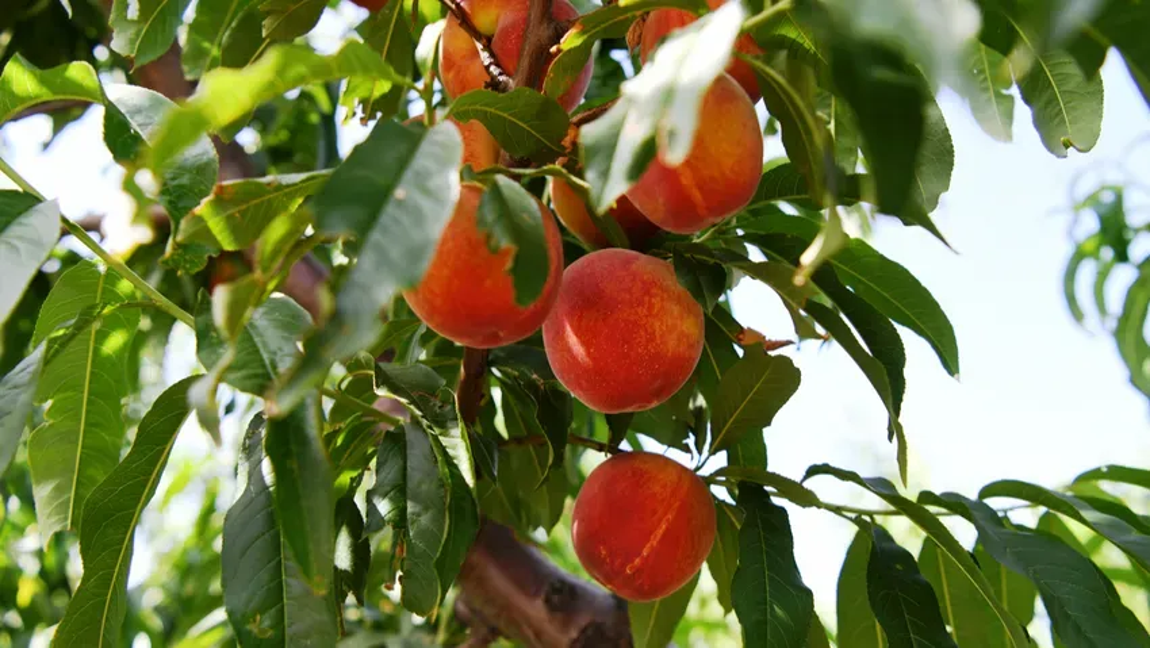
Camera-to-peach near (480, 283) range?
About 0.64 m from the camera.
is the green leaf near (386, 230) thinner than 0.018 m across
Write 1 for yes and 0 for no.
0
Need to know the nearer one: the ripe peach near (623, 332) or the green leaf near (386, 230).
The closer one is the green leaf.
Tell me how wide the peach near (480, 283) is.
I'd estimate 0.07 m.
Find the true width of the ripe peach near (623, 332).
I'd estimate 0.08 m.
